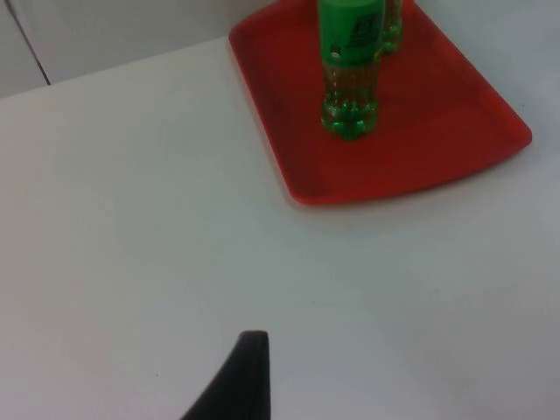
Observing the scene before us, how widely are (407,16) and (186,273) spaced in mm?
475

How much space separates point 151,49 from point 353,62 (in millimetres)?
328

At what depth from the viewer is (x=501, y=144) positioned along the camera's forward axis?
55.9cm

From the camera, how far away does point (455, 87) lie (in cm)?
62.5

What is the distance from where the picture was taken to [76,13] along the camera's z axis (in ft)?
2.134

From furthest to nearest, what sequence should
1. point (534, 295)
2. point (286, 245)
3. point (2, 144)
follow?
1. point (2, 144)
2. point (286, 245)
3. point (534, 295)

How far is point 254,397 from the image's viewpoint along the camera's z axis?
85 mm

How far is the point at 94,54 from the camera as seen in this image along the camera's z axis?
695 mm

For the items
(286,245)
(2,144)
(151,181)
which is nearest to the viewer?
(286,245)

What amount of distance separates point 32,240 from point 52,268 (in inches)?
1.80

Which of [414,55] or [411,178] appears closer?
[411,178]

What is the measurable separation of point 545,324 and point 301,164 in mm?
272

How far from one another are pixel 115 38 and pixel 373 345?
507 millimetres

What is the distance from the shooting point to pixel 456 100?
24.05 inches

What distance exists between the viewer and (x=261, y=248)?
50.5cm

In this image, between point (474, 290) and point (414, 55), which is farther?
point (414, 55)

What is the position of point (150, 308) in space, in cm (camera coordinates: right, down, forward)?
(-11.7, 7.8, 47.4)

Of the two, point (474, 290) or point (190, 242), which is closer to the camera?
point (474, 290)

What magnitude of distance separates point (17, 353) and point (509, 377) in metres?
0.397

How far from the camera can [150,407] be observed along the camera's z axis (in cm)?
41.8

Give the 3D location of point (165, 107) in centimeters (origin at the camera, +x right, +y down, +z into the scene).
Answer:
(-14.4, -13.8, 65.8)

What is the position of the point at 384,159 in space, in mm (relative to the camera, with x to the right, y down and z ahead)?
(106, -63, 561)

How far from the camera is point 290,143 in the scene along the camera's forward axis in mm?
589
